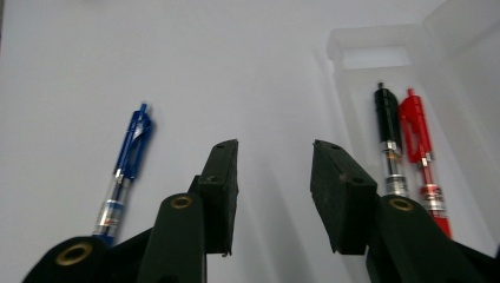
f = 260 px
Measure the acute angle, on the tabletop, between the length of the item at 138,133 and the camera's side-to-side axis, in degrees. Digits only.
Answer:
85
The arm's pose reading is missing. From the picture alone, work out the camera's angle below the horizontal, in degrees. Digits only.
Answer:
64
